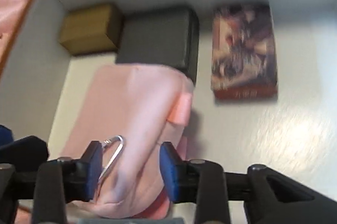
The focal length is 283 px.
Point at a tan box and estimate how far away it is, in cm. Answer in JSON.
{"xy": [91, 34], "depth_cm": 27.8}
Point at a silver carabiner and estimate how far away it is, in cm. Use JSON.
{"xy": [112, 159], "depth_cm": 20.0}
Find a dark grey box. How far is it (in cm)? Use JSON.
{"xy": [159, 43], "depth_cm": 26.4}
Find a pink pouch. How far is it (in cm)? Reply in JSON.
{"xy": [121, 99], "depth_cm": 22.4}
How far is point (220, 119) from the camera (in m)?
0.234
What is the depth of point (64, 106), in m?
0.288
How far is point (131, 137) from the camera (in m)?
0.204
